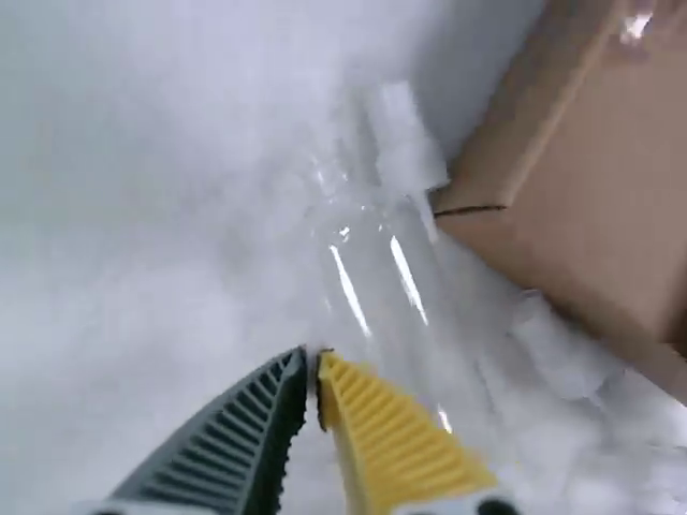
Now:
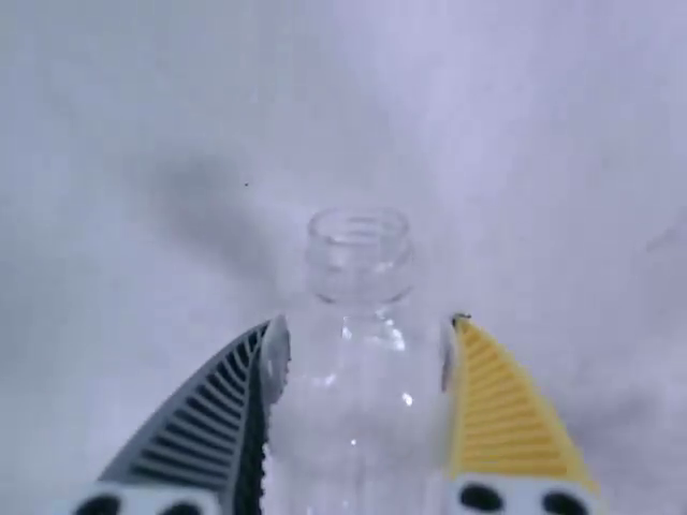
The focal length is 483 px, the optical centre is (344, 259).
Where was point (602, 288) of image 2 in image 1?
[214, 31]
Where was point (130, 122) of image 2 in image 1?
out of view
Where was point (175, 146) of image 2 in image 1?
out of view
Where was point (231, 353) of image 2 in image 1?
on the gripper
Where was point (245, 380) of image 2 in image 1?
on the gripper
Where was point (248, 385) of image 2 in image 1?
on the gripper
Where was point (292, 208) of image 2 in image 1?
out of view
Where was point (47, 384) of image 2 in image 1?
out of view
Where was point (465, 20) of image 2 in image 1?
out of view
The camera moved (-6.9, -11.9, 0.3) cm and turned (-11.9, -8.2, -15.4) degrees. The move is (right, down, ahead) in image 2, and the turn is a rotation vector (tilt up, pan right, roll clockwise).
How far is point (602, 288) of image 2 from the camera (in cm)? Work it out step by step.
In image 1: (214, 31)
Lens distortion: small
With the camera's turn undone = (214, 31) rotated by (11.9, 8.2, 15.4) degrees = (359, -121)
Disparity in y = -121 - 288 = -409 px
Pixels from centre = -121 - 259 = -380 px
Depth = (focal length × move down - pixels from centre × move ahead) / disparity = (483 × (-11.9) - (-380) × 0.3) / (-409) = (-5747.7 - (-114)) / (-409) = -5633.7 / (-409) = 13.8 cm
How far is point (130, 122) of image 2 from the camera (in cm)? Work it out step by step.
In image 1: out of view, so can't triangulate
Estimated depth ≈ 12.0 cm
